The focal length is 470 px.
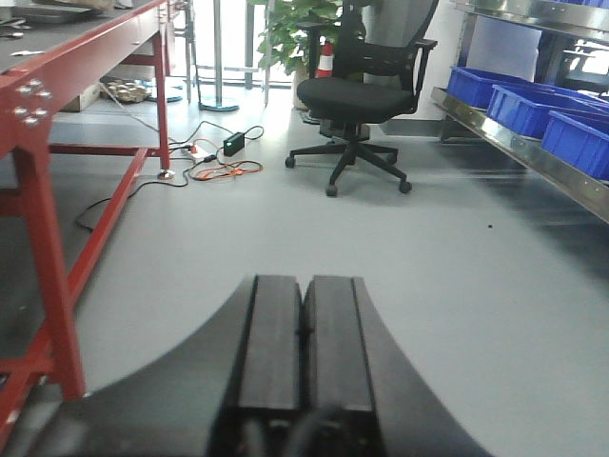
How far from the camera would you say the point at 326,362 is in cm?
8.9

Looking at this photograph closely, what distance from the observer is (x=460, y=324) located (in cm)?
148.6

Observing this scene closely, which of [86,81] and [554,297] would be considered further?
[554,297]

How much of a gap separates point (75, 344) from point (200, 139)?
1953 mm

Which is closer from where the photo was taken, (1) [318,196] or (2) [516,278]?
(2) [516,278]

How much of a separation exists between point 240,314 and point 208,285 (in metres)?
1.507

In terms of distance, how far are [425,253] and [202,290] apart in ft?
2.882

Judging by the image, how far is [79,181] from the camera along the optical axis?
2238 mm

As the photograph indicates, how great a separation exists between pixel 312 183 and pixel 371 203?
0.356 meters

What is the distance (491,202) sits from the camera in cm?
237.0

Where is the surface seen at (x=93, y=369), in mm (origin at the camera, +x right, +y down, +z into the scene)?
(-525, 426, 1243)

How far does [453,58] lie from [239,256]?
2142mm

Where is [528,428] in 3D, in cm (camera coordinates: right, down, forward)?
(57.3, 54.1, 115.7)

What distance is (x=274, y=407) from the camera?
0.266 ft

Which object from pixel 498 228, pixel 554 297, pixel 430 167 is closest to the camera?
pixel 554 297

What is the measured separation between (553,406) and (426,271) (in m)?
0.627

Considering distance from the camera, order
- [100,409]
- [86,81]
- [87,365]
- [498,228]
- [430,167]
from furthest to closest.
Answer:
[430,167] → [498,228] → [87,365] → [86,81] → [100,409]

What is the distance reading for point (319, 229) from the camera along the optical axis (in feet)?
6.537

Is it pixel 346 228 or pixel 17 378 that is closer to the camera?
pixel 17 378

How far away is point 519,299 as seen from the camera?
5.239 feet

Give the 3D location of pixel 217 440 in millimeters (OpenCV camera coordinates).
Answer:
(-11, 33, 67)

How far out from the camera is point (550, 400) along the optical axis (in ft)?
3.880

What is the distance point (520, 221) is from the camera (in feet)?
7.166
